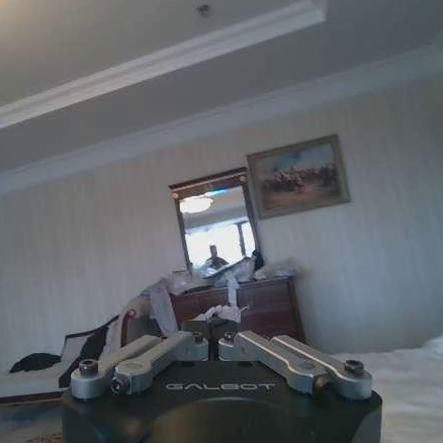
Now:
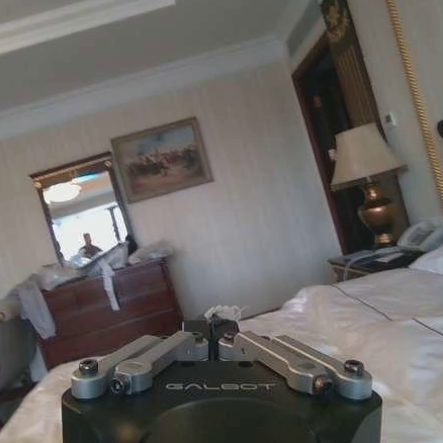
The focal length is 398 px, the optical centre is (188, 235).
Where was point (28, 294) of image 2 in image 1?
[158, 296]
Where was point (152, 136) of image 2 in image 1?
[288, 153]
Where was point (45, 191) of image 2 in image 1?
[181, 202]
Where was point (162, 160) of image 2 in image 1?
[297, 177]
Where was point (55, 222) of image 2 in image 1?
[187, 231]
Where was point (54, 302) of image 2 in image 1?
[179, 307]
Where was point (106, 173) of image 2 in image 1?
[239, 188]
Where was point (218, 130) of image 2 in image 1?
[361, 149]
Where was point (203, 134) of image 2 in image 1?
[344, 152]
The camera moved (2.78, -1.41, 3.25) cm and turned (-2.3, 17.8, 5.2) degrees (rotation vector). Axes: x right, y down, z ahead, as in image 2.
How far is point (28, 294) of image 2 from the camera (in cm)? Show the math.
Match in image 1: (158, 296)
Lens distortion: small
With the camera's turn undone = (158, 296) rotated by (2.3, -17.8, -5.2) degrees = (33, 292)
Disparity in x = 33 − 28 = 5 px, too small to triangulate
Depth ≈ 307.1 cm
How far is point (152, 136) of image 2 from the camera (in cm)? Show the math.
Match in image 1: (288, 153)
Lens distortion: small
With the camera's turn undone = (288, 153) rotated by (2.3, -17.8, -5.2) degrees = (154, 135)
Disparity in x = 154 − 152 = 2 px, too small to triangulate
Depth ≈ 359.4 cm
